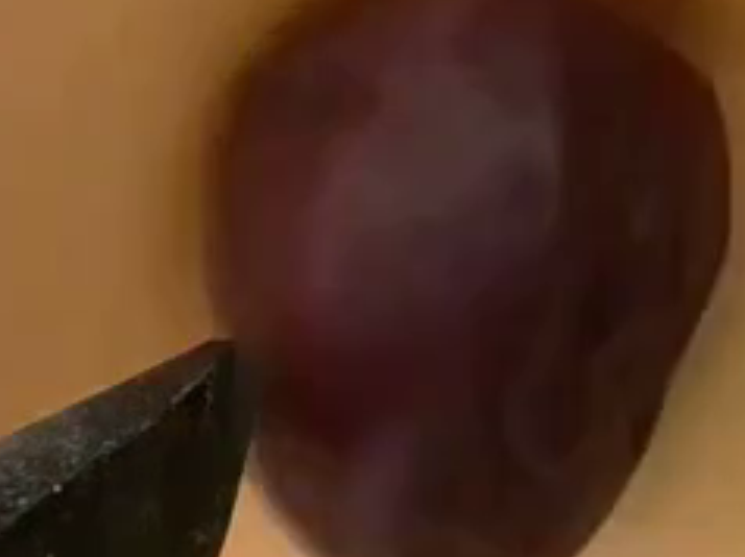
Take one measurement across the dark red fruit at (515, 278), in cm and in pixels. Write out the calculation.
True span ≈ 6.5 cm
Edge pixels: (214, 278), (715, 278)
Apparent span = 715 − 214 = 501 px
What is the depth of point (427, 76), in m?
0.116
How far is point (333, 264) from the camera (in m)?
0.114
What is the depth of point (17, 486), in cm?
7.0
